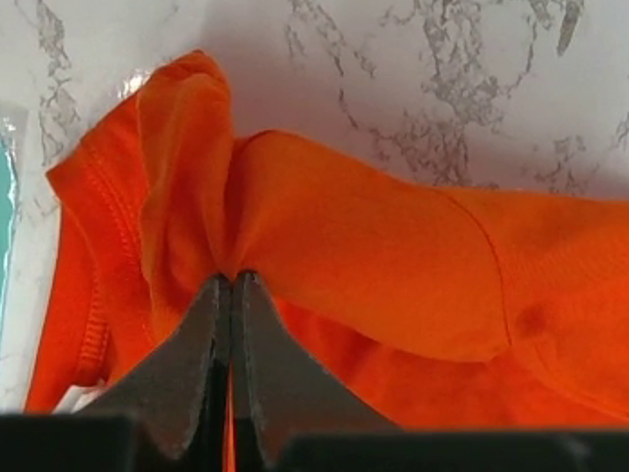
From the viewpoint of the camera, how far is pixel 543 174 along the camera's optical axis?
0.970 feet

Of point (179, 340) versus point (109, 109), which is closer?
point (179, 340)

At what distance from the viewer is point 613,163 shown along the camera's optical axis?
0.30 metres

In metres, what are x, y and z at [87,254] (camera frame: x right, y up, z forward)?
(-0.093, -0.007, 0.284)

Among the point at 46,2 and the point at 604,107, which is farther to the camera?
the point at 604,107

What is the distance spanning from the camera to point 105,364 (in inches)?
11.66

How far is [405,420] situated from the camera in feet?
0.99

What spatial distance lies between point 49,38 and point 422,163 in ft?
0.52

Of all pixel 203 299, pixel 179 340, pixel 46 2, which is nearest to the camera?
pixel 179 340

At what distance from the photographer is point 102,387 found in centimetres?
30.0

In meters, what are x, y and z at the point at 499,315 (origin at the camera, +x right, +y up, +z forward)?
(0.068, -0.029, 0.271)

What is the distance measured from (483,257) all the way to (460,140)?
5.4 cm

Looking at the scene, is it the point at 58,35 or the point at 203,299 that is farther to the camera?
the point at 58,35

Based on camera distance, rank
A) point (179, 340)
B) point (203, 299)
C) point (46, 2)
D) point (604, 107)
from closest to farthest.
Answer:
1. point (179, 340)
2. point (203, 299)
3. point (46, 2)
4. point (604, 107)

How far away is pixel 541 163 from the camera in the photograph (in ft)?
0.97

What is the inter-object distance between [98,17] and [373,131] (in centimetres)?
11.8

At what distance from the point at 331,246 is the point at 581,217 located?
0.10m

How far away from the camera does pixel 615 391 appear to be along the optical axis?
29.9 cm

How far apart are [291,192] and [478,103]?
3.99 inches

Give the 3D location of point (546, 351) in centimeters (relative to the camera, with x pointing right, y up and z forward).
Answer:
(9.0, -4.5, 28.9)

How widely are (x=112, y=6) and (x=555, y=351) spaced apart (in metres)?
0.22

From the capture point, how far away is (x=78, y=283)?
288 millimetres

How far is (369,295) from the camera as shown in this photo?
0.802 ft
